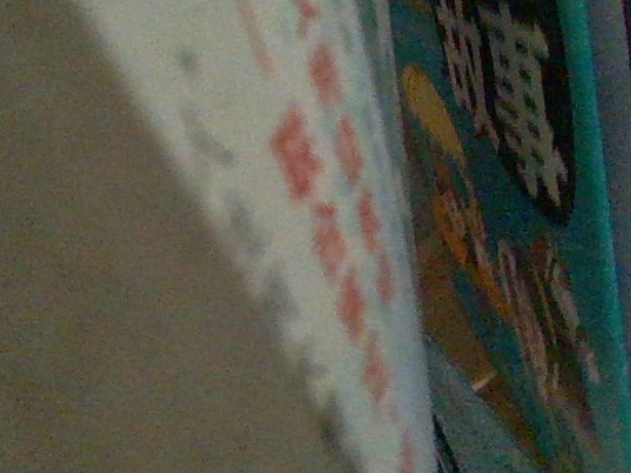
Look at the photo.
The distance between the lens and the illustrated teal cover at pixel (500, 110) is 5 inches.
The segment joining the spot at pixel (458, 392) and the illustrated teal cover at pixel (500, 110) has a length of 3 inches.
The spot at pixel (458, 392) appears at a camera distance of 3 inches.
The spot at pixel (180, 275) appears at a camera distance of 2 inches.
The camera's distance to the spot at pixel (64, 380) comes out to 2 inches.
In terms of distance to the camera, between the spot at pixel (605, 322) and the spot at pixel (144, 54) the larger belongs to the spot at pixel (605, 322).
